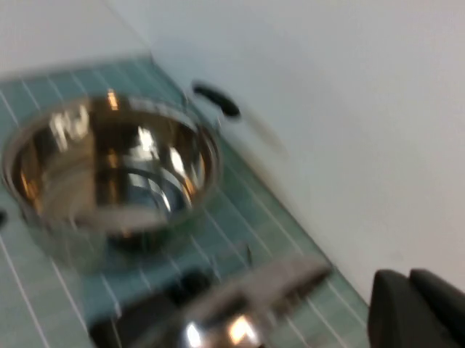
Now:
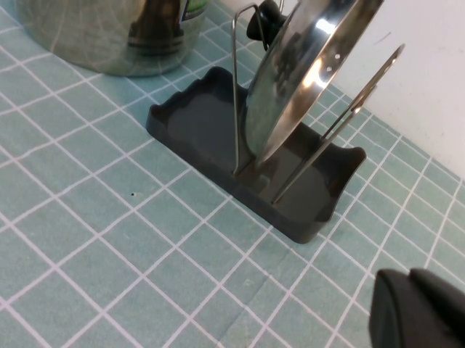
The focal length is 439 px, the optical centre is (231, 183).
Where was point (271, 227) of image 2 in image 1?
out of view
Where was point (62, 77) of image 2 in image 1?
[42, 278]
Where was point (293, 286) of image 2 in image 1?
out of view
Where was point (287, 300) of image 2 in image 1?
out of view
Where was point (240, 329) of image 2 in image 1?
out of view
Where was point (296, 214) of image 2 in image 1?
out of view
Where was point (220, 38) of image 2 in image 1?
[226, 221]
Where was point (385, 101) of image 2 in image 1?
hidden
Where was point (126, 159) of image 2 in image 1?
out of view
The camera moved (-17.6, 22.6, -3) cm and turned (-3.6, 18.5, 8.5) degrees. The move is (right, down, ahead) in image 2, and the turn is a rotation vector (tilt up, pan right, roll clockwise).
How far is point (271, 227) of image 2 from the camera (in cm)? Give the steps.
In image 1: out of view, so can't triangulate
Depth ~ 41.1 cm
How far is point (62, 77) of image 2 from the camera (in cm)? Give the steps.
In image 1: (42, 278)
Lens distortion: small
Without the rotation = (42, 278) rotated by (3.6, -18.5, -8.5) degrees = (-136, 311)
Disparity in y = 311 - 77 = 234 px
Pixels from centre = 311 - 183 = 128 px
Depth = (focal length * move down - pixels from centre * move ahead) / disparity = (439 * 22.6 - 128 * (-3)) / 234 = (9921.4 - (-384)) / 234 = 10305.4 / 234 = 44.0 cm
